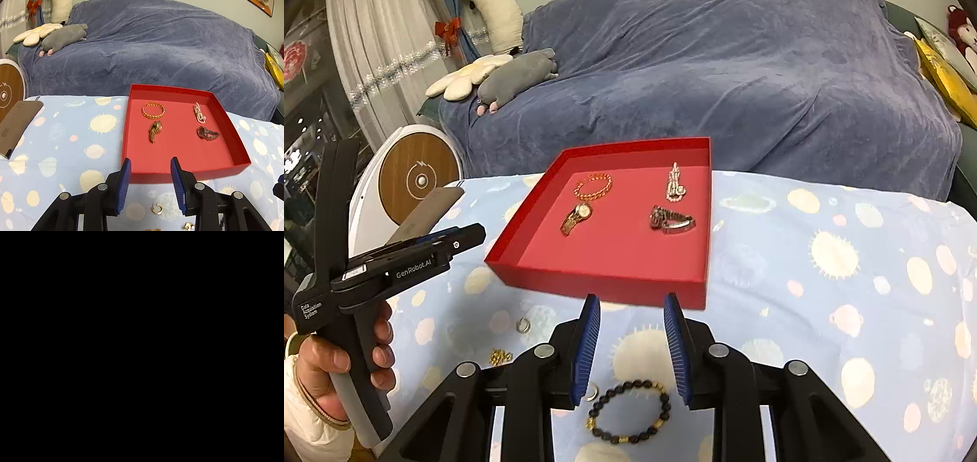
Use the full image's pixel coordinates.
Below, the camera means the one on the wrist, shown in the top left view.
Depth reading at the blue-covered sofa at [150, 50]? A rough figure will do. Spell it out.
Seven hundred sixty-four millimetres
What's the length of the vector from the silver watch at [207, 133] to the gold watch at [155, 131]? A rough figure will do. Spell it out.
One hundred twenty-one millimetres
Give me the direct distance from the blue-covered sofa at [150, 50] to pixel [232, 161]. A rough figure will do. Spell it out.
Seven hundred fifty-six millimetres
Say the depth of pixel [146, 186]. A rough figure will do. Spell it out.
One hundred ninety-five millimetres
